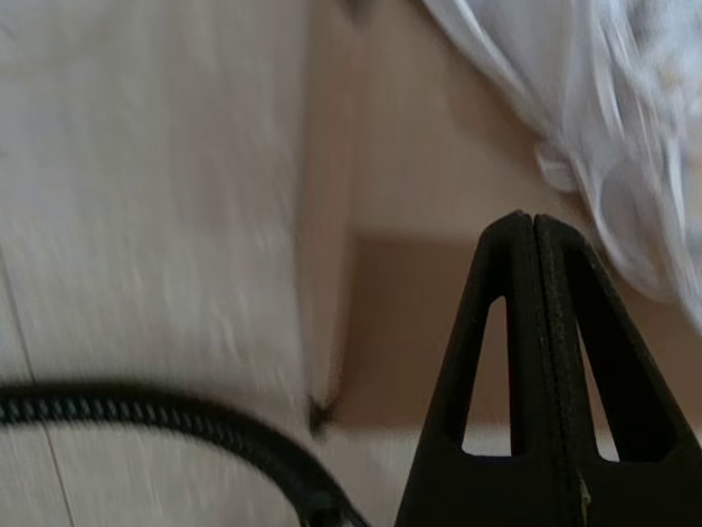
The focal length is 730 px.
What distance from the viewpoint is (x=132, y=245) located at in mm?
350

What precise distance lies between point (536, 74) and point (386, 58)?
0.237ft

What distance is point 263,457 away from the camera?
1.169 feet

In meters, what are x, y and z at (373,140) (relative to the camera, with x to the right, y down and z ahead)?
(0.011, -0.052, 0.309)

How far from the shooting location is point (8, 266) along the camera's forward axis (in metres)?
0.351

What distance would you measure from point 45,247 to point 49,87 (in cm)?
7.8

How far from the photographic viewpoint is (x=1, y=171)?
323 millimetres

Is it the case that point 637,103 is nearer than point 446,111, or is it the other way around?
point 637,103

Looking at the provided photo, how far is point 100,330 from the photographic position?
0.378m

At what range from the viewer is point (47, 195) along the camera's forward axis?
0.331 metres

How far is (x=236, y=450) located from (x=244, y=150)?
145mm

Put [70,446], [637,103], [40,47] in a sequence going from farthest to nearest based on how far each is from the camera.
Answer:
[70,446], [40,47], [637,103]

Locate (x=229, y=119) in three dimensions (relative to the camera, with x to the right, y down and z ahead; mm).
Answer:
(-49, -61, 317)

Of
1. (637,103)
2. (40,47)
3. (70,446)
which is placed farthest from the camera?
(70,446)

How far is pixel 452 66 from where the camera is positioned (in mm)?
291

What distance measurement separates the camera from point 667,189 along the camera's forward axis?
0.223 meters

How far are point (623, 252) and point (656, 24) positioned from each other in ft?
0.254

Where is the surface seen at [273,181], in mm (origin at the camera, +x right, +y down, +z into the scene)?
(-33, -37, 336)

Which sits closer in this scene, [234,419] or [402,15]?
[402,15]

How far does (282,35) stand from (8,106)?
0.110 m

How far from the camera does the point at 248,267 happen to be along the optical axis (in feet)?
1.194

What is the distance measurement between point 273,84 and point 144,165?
0.066m

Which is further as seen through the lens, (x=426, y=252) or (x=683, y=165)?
(x=426, y=252)
